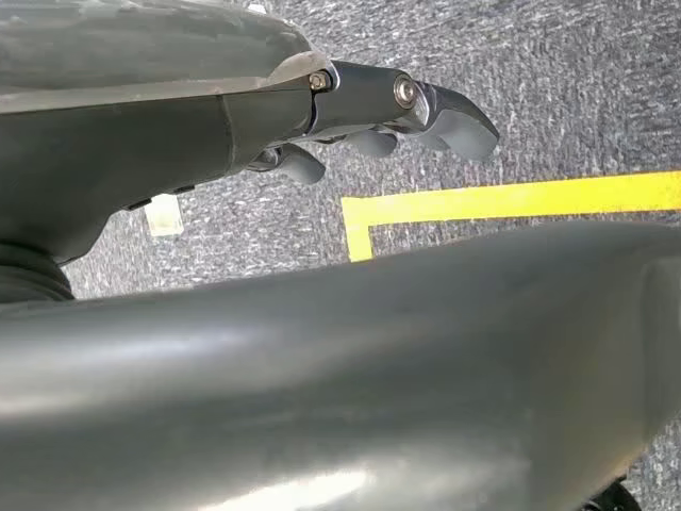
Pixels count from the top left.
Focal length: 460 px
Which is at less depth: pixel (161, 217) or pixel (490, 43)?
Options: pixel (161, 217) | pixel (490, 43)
pixel (490, 43)
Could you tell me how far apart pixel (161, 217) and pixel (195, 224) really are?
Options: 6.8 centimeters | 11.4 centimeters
11.4 centimeters
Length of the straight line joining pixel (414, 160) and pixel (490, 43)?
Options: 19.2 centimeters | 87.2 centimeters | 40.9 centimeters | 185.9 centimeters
19.2 centimeters
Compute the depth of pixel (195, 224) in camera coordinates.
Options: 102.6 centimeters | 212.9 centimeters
102.6 centimeters
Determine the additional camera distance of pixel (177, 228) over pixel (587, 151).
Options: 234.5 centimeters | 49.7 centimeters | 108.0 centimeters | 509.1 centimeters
49.7 centimeters
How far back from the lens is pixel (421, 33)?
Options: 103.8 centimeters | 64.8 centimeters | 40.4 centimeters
64.8 centimeters
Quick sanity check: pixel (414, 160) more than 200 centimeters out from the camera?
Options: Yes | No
No
